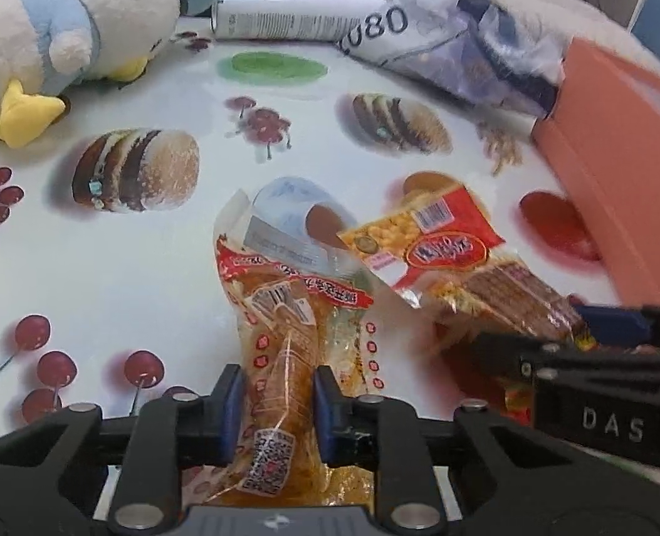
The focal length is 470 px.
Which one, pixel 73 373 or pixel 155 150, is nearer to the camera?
pixel 73 373

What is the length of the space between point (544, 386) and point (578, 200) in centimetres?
28.5

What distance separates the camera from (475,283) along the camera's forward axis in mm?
213

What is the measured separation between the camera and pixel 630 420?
10.0 cm

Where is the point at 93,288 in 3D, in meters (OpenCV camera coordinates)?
(-0.116, 0.010, 0.211)

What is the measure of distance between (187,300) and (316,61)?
0.325 metres

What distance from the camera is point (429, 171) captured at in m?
0.346

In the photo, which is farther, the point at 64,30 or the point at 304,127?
the point at 304,127

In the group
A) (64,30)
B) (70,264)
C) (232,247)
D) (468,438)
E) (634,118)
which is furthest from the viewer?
(634,118)

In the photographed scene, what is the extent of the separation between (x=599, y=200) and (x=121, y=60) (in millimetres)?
398

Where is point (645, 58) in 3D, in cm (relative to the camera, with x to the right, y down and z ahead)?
(63.8, -40.6, 70.4)

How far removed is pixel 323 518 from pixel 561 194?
1.277ft

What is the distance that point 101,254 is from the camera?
0.746 ft

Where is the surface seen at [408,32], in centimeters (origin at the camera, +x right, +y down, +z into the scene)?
(8.3, -23.2, 42.2)

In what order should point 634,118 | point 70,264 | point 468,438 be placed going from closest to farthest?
point 468,438, point 70,264, point 634,118

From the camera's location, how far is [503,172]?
1.224ft

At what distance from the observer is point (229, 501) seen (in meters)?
0.119

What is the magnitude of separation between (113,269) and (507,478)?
0.211 meters

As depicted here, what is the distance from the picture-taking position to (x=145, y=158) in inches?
11.49

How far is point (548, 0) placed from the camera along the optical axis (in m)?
0.799

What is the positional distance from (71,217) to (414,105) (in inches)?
12.36

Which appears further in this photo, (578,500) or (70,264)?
(70,264)

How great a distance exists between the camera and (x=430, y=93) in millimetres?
440
